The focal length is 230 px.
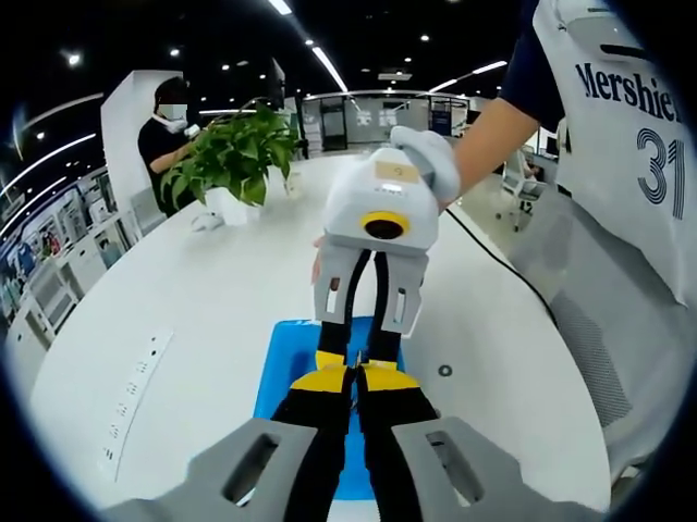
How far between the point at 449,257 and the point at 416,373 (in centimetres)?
24.1

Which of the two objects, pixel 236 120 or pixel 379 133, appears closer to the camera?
pixel 236 120

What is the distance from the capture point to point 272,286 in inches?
14.05

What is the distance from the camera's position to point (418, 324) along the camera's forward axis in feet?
0.895

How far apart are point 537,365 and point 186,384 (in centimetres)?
42.6

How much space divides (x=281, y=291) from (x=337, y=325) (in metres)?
0.210

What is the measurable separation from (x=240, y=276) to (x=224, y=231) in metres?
0.269

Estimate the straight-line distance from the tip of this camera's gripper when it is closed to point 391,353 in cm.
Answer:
4.6

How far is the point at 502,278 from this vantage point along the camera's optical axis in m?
0.324

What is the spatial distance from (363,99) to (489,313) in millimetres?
6423

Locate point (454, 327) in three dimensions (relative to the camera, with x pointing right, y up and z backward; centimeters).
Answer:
(12.9, -8.3, -26.0)

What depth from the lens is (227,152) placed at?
0.418 meters

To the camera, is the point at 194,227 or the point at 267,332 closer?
the point at 267,332

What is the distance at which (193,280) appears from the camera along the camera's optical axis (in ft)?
1.265

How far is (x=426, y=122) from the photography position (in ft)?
16.866

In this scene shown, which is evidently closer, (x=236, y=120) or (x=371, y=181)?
(x=371, y=181)

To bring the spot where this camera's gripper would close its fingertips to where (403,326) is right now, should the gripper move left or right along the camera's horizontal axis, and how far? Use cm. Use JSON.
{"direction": "right", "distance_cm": 3.4}

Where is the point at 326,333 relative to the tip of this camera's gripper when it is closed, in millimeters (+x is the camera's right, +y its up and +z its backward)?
(-22, 7, -43)

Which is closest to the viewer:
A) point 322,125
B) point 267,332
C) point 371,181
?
point 371,181

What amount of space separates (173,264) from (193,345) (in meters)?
0.312

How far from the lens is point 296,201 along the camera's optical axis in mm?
715

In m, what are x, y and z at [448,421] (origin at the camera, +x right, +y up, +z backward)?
(0.029, -0.048, -0.053)

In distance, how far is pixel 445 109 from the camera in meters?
4.804

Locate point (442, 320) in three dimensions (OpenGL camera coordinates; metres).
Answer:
(0.117, -0.075, -0.273)

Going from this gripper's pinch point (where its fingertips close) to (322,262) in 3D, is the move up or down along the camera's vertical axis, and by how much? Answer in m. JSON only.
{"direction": "up", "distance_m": 0.058}

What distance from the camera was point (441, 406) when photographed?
0.589ft

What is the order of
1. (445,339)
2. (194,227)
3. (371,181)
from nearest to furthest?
1. (371,181)
2. (445,339)
3. (194,227)
